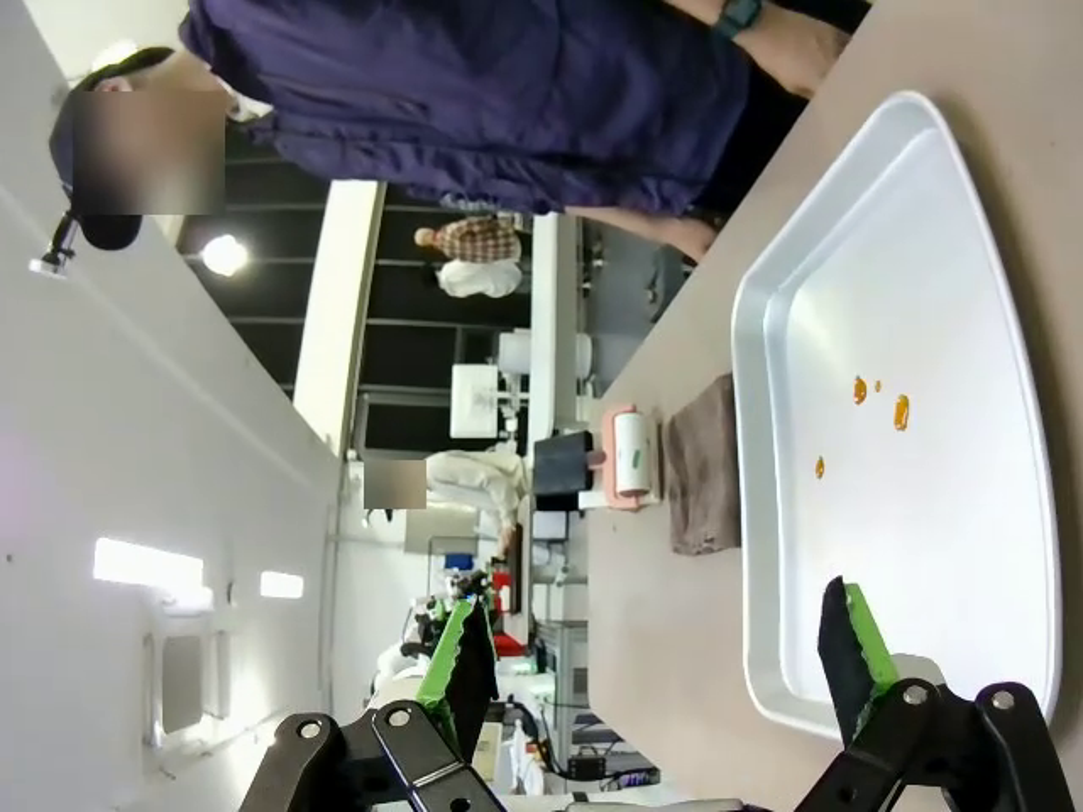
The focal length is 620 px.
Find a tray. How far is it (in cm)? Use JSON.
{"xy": [882, 286], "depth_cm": 33.4}
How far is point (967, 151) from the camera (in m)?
0.245
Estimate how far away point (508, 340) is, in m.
5.052
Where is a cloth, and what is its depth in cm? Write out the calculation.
Position in the image: (701, 432)
Edges: (696, 398), (706, 552)
Span in pixels = √((706 - 696)² + (552 - 398)²) = 154 px
Real span ≈ 15.8 cm
Depth = focal length × real span / span in pixels = 620 × 15.8 / 154 = 63.6 cm
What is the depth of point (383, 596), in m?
5.571
